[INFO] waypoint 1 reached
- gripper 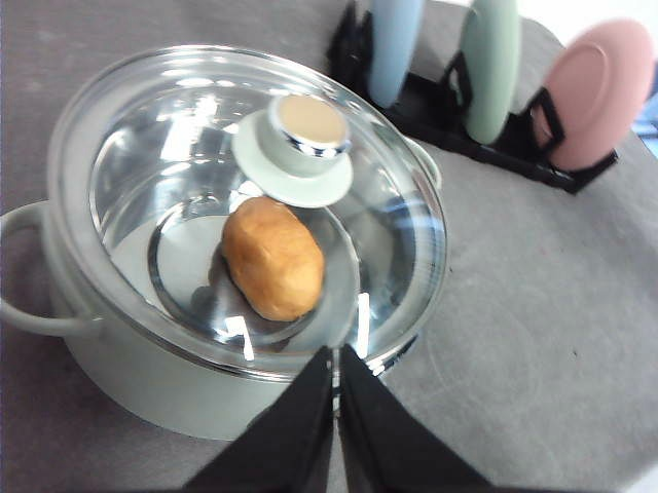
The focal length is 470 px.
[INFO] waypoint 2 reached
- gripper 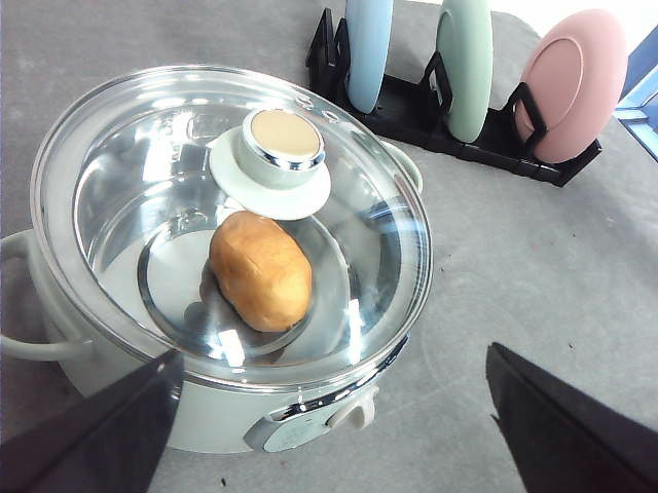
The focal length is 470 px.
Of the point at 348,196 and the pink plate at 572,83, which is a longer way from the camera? The more distant is the pink plate at 572,83.
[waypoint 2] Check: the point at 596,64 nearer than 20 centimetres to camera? No.
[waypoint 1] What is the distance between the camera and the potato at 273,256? About 31 centimetres from the camera.
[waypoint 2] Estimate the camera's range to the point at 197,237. 38 centimetres or so.
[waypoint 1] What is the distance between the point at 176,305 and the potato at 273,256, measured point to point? My estimate is 8 centimetres.
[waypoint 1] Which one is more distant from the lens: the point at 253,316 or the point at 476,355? The point at 476,355, by depth.
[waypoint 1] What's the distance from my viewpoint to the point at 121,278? Roughly 23 centimetres from the viewpoint.
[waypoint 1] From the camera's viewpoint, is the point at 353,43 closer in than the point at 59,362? No.
